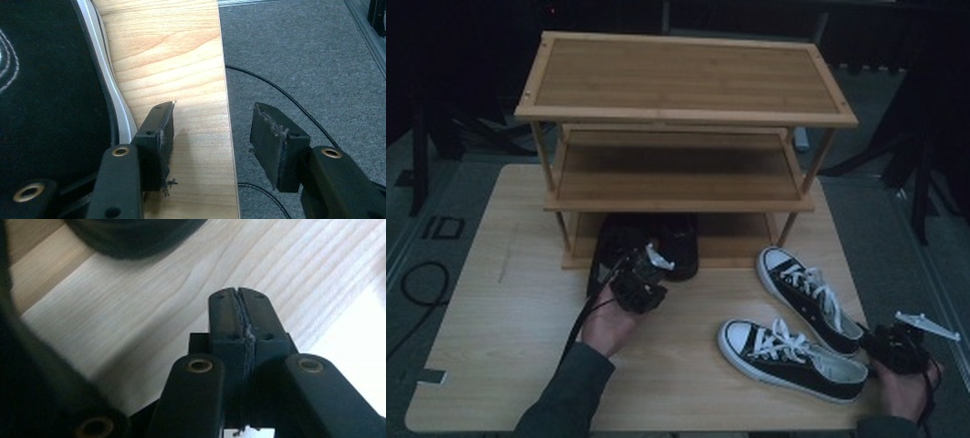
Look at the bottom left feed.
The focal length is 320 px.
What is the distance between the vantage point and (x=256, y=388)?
8.4 centimetres

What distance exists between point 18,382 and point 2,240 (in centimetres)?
8.7

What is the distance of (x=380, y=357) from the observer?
165 millimetres

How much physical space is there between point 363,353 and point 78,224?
16.2cm

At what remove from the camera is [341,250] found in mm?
179

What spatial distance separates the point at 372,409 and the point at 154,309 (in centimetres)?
13.0

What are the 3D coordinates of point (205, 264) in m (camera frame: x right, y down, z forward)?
(0.007, -0.036, 0.179)

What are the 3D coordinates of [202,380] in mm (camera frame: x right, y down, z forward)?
(2, 11, 71)

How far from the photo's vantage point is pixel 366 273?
175mm

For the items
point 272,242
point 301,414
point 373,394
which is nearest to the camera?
point 301,414

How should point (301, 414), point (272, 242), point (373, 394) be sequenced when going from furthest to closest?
point (272, 242), point (373, 394), point (301, 414)

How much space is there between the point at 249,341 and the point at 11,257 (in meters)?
0.158

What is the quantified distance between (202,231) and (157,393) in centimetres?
9.5

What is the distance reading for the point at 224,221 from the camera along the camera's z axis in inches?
7.27

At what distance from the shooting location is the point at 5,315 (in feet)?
0.526

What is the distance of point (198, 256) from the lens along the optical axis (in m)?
0.180

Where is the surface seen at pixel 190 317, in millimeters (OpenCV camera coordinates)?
(-1, -6, 173)

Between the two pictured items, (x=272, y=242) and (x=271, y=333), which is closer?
(x=271, y=333)

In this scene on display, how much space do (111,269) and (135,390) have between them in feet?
0.225

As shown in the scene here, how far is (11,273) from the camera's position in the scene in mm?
177

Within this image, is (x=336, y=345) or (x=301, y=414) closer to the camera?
(x=301, y=414)

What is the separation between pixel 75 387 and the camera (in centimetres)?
16.1

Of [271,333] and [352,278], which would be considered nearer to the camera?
[271,333]
